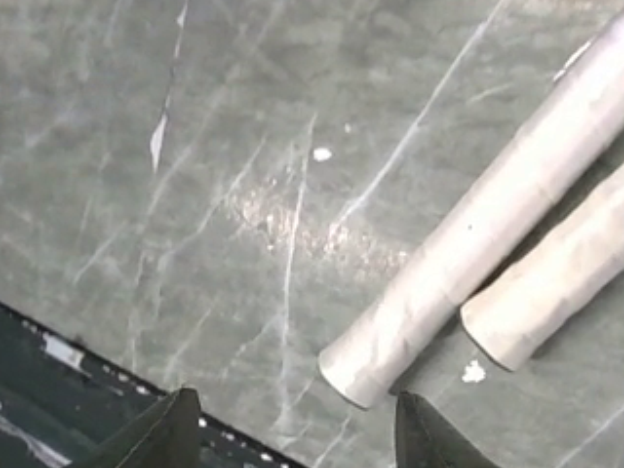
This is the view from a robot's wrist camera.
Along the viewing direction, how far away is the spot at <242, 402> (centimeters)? The depth is 34.9 centimeters.
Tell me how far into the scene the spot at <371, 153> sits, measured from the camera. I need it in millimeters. Maybe 307 millimeters.
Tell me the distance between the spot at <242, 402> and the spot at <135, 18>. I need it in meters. Somewhere around 0.183 meters.
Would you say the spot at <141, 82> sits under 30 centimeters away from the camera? no
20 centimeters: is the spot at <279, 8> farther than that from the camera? yes
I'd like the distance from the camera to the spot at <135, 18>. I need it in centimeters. Somewhere near 36.2 centimeters.
